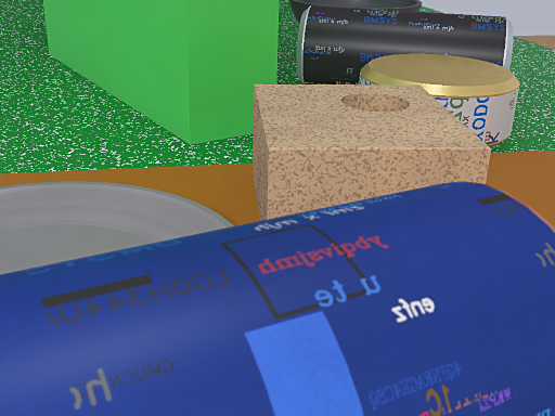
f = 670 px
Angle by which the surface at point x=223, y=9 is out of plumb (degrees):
0°
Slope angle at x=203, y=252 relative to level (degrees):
5°
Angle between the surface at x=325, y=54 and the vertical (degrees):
1°
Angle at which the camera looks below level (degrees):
24°
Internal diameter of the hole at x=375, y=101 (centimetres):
3 cm
